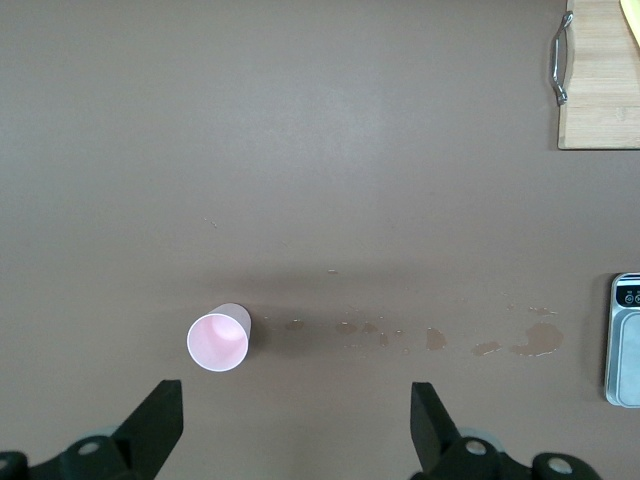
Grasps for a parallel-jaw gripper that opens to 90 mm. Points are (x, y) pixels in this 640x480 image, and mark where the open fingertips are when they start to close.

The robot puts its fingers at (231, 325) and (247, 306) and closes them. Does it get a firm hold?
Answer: Yes

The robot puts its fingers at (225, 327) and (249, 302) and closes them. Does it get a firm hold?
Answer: Yes

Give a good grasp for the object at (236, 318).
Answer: [[230, 331], [247, 300]]

